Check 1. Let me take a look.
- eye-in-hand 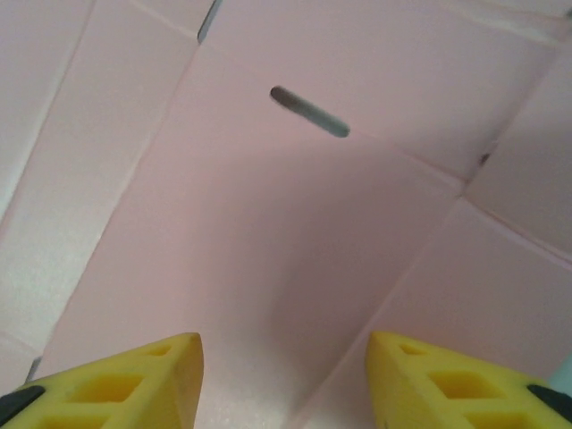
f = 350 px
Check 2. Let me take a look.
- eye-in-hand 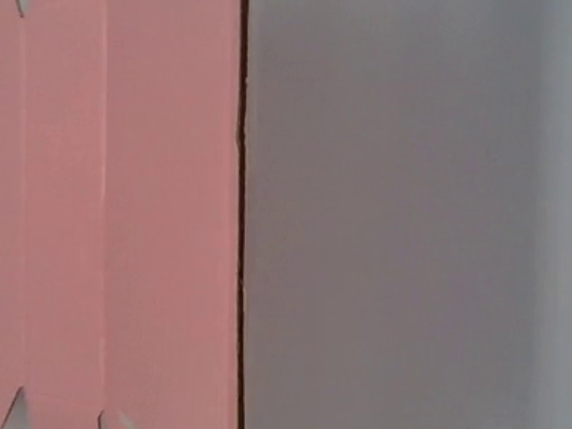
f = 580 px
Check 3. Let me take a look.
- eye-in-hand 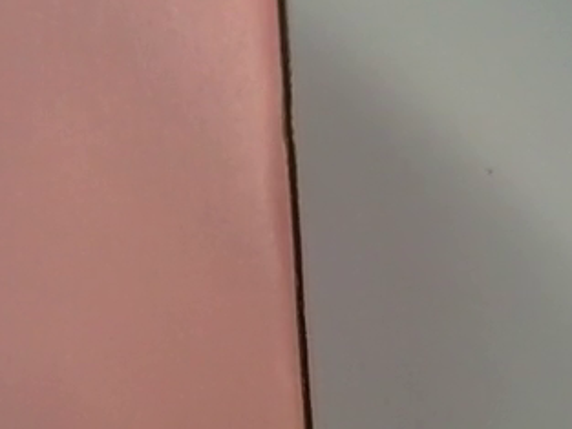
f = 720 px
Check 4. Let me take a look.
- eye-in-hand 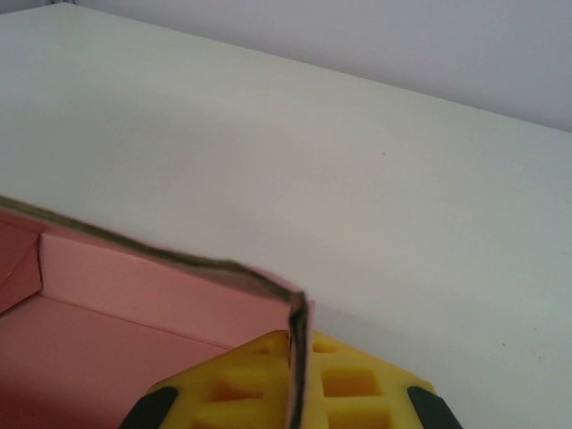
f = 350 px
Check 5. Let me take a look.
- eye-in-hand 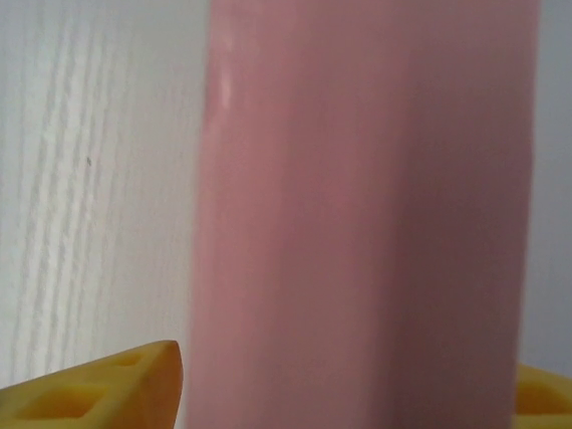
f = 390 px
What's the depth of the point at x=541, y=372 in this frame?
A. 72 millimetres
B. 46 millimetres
A

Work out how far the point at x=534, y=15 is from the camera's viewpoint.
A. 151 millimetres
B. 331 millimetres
A

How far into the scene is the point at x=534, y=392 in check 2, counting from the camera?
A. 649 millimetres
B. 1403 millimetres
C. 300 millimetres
C

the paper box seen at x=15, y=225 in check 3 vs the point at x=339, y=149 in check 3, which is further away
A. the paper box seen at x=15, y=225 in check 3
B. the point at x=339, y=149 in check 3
B

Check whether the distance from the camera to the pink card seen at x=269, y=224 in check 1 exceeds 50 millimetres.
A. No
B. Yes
B

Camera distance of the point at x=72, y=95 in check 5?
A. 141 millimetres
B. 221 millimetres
A

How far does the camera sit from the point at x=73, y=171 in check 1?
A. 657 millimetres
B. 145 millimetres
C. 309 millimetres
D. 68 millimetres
B

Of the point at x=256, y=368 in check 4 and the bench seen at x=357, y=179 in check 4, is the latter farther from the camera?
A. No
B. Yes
B

